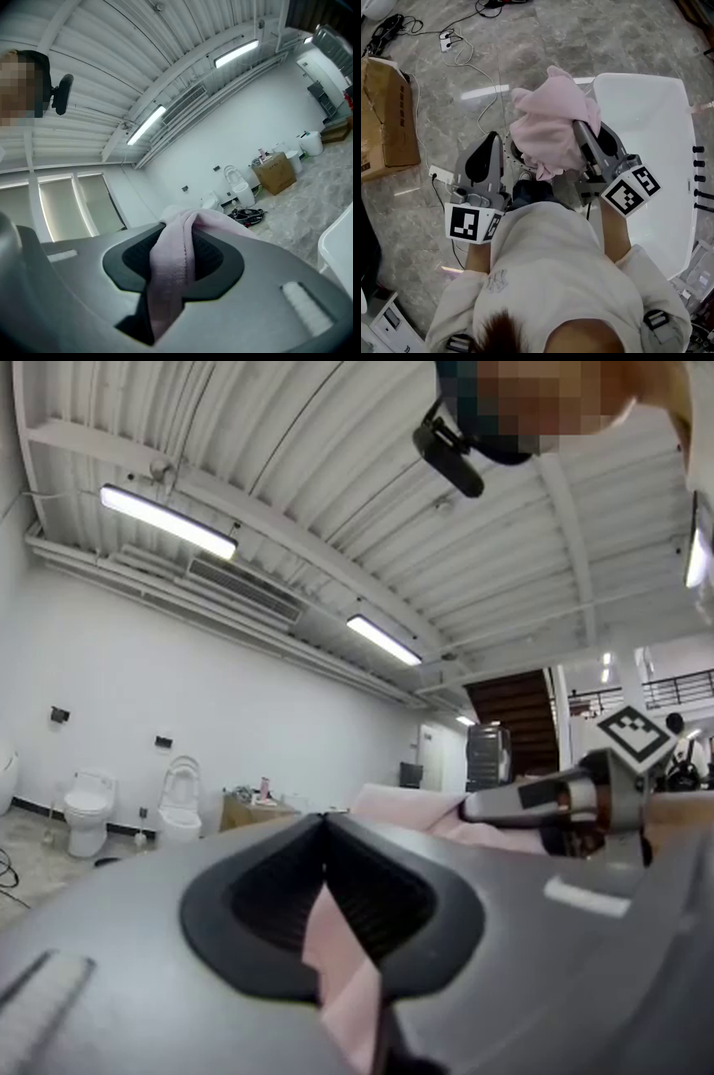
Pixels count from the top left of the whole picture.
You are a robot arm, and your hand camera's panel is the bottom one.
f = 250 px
> Would you say the spot at pixel x=446, y=760 sits under 10 metres away from the camera? Answer in JSON.
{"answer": true}
> Quick one: depth of the spot at pixel x=361, y=749 in m? Answer in JSON.
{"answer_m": 4.09}
> How far would I have to move to get from the spot at pixel x=361, y=749 to the spot at pixel x=263, y=686 in a straight line in m? Answer in JSON.
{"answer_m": 1.89}
> Could you work out the distance between the spot at pixel x=408, y=576 and the spot at pixel x=446, y=760 in m? Answer in JSON.
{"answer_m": 4.97}
> depth of the spot at pixel x=175, y=565
Report lengths in m. Answer in JSON.
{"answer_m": 1.84}
> how far between the spot at pixel x=175, y=565 and the spot at pixel x=427, y=524
Report lengths in m. Answer in JSON.
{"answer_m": 2.42}
> The spot at pixel x=258, y=508 and the spot at pixel x=408, y=576: which of them is farther from the lens? Answer in JSON.
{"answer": "spot at pixel x=408, y=576"}
> Give the depth of the spot at pixel x=263, y=686 relative to the camera. Report lengths in m. Answer in JSON.
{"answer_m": 3.00}
